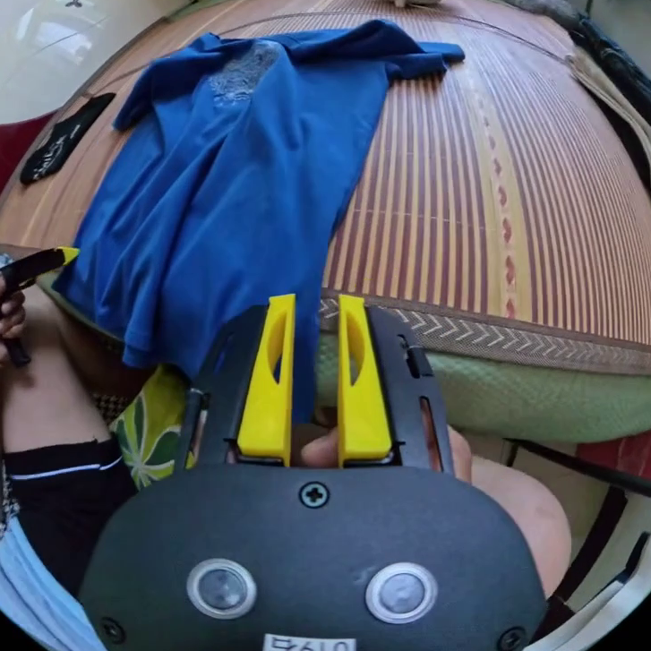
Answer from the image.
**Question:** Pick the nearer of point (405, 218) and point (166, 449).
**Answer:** Point (405, 218), I think.

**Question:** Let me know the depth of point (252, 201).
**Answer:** Approximately 292 millimetres.

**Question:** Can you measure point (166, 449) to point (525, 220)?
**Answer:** approx 727 millimetres

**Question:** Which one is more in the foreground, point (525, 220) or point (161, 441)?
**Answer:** Point (525, 220).

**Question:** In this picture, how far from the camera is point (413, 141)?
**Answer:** The camera is 288 millimetres from point (413, 141).

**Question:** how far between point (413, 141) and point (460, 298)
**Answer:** Around 238 millimetres, point to point.

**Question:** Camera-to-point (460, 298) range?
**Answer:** About 250 millimetres.

